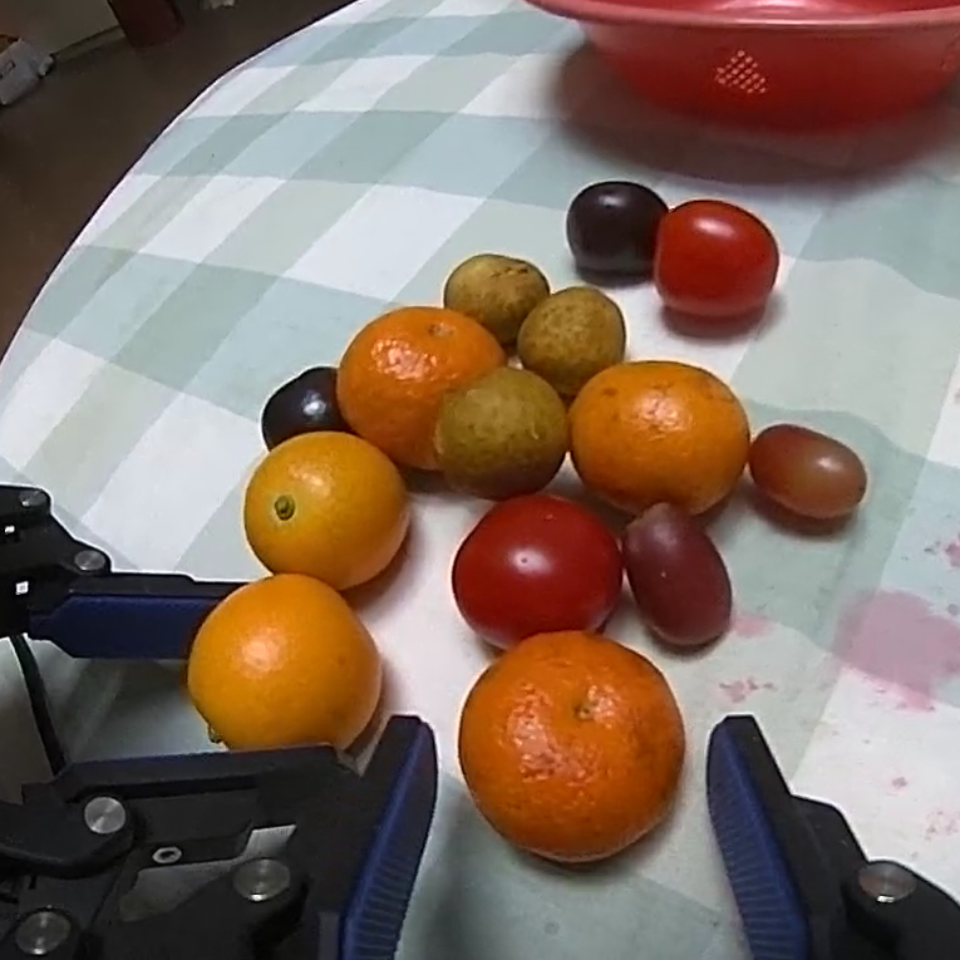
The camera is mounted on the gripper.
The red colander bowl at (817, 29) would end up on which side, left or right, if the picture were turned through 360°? right
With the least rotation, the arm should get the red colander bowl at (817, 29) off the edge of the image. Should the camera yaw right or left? left
